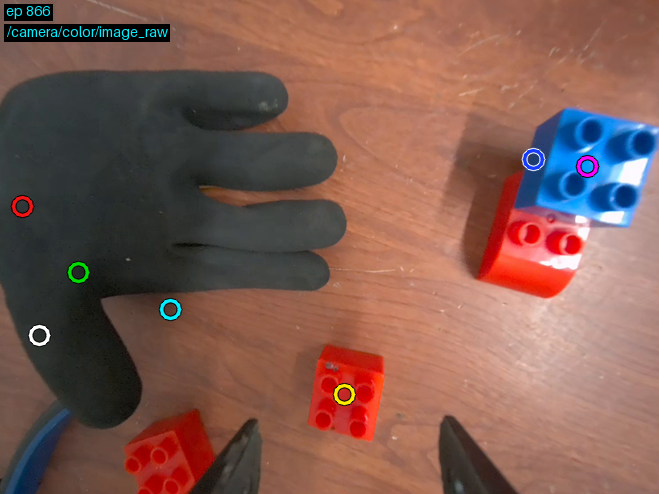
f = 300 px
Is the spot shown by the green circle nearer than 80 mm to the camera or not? no
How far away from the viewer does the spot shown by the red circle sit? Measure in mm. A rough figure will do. 145 mm
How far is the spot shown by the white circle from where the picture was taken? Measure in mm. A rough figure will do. 132 mm
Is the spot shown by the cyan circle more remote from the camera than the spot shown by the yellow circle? yes
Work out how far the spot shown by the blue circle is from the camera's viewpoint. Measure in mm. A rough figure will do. 109 mm
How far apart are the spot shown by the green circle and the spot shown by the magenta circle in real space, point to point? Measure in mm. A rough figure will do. 208 mm
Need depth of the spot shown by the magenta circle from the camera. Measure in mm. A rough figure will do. 96 mm
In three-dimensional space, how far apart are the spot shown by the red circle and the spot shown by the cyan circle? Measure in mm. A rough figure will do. 75 mm
